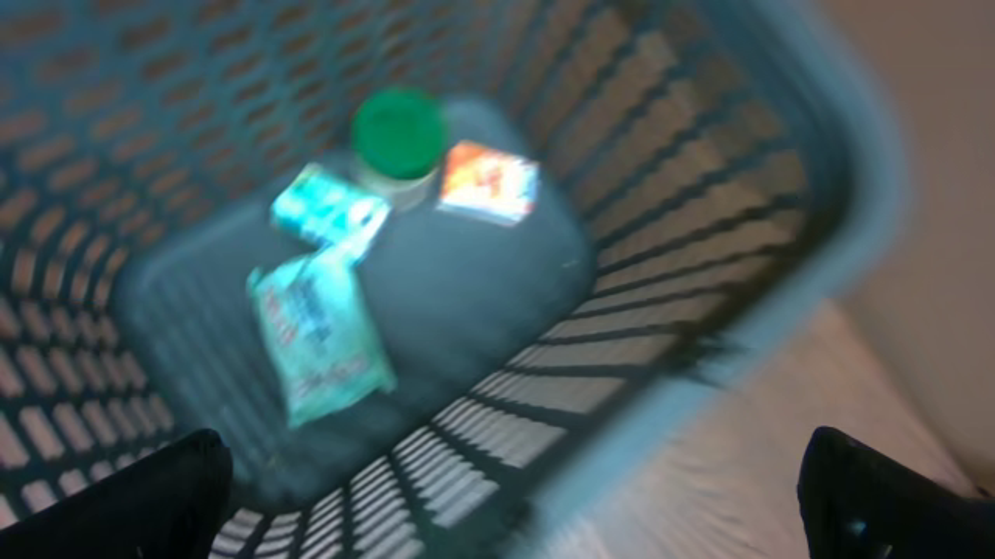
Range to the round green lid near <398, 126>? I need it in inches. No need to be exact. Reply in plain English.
The scene depth at the round green lid near <398, 126> is 14 inches.
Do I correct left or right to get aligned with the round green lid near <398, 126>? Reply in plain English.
For alignment with the round green lid near <398, 126>, the direction of travel is left.
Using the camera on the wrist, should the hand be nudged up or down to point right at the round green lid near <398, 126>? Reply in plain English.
In my own camera frame, to point at the round green lid near <398, 126> I have to go up.
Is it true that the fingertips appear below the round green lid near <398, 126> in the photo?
Yes.
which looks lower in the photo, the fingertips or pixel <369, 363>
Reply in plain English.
The fingertips are lower in the photo.
